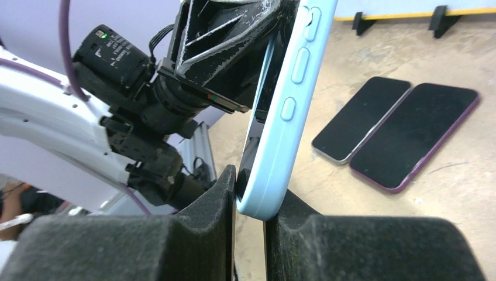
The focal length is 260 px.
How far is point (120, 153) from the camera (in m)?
0.318
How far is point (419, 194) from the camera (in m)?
0.252
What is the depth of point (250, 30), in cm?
14.2
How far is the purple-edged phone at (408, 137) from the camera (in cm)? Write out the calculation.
Real size ≈ 14.5 cm
Opposite edges: (371, 181), (452, 87)
Size in pixels = √((452 - 371)² + (181 - 87)²) = 124 px
Depth = focal length · real size / size in pixels = 260 · 14.5 / 124 = 30.4 cm
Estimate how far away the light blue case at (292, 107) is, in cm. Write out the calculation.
Real size ≈ 1.2 cm
Opposite edges: (271, 101), (307, 112)
Size in pixels = √((307 - 271)² + (112 - 101)²) = 38 px
Depth = focal length · real size / size in pixels = 260 · 1.2 / 38 = 8.2 cm
